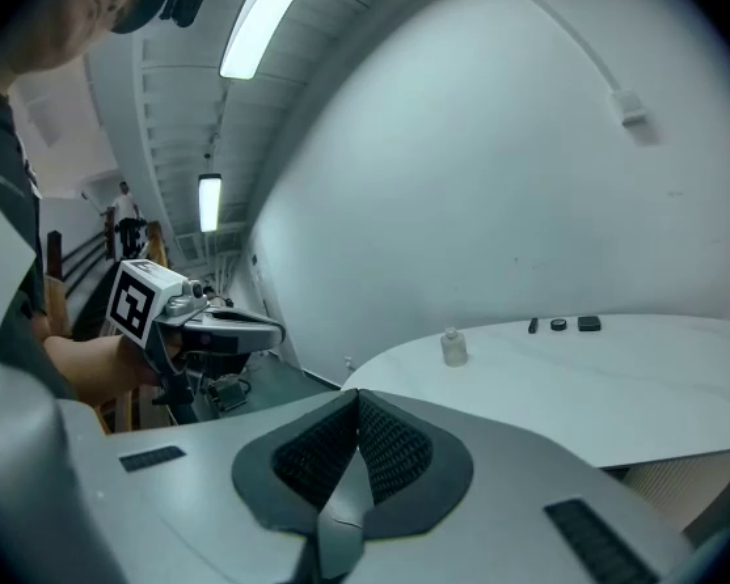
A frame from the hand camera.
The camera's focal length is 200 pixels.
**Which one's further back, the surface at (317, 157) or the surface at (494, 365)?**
The surface at (317, 157)

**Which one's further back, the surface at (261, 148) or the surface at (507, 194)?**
The surface at (261, 148)

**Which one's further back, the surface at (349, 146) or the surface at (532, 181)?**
The surface at (349, 146)

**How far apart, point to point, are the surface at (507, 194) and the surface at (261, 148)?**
2167 mm

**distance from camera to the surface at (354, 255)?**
1151 mm

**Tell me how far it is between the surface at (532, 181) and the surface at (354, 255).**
911 mm

